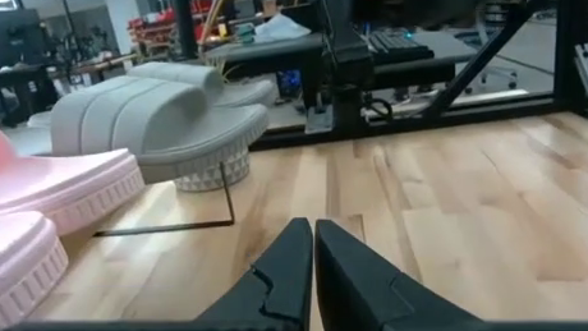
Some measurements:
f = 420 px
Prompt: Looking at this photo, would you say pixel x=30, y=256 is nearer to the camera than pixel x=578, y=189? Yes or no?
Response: Yes

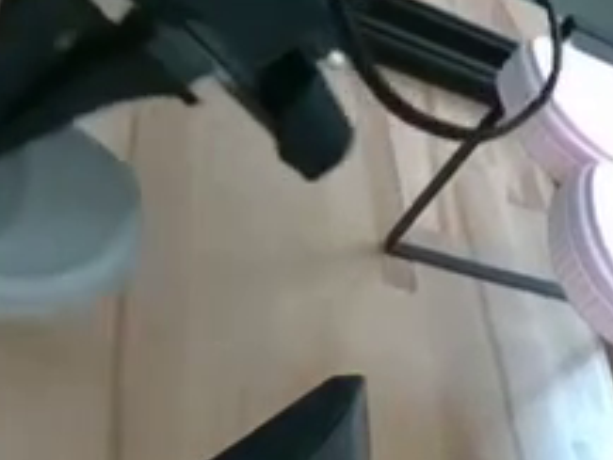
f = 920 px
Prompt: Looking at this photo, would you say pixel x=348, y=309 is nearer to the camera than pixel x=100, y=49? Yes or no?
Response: No

